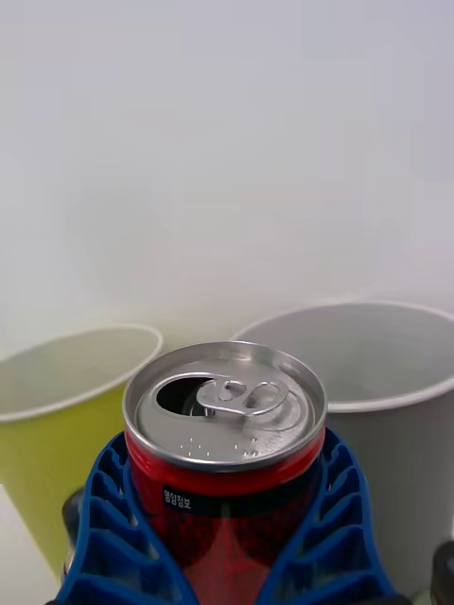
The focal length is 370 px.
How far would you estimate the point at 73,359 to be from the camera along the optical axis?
0.439 metres

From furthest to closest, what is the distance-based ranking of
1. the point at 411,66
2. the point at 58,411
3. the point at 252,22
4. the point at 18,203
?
the point at 18,203, the point at 252,22, the point at 411,66, the point at 58,411

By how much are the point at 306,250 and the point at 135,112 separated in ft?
0.794

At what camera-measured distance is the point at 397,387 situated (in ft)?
1.235

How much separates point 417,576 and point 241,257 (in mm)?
332

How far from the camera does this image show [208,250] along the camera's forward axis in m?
0.432

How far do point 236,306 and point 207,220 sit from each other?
0.348 ft

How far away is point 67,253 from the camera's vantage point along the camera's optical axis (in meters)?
0.483

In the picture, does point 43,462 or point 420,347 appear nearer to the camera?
point 43,462

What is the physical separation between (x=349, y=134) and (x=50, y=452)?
0.396 m

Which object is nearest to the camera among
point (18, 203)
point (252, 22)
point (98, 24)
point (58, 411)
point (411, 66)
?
point (58, 411)

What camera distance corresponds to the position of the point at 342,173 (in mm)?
369

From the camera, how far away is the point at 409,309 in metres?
0.359

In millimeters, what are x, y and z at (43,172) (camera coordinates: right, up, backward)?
(-226, 163, -457)

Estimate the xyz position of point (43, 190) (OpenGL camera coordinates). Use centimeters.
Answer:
(-22.9, 14.2, -46.5)

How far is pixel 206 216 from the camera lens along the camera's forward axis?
42.0 cm

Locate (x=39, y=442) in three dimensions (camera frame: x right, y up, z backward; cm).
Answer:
(-15.4, -11.6, -30.4)

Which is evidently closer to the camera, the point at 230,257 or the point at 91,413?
the point at 91,413

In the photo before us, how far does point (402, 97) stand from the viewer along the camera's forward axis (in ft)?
1.100

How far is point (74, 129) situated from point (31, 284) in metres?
0.215

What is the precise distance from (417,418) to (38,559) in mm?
446

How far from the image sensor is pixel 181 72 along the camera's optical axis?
381 mm

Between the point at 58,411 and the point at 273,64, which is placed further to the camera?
the point at 273,64
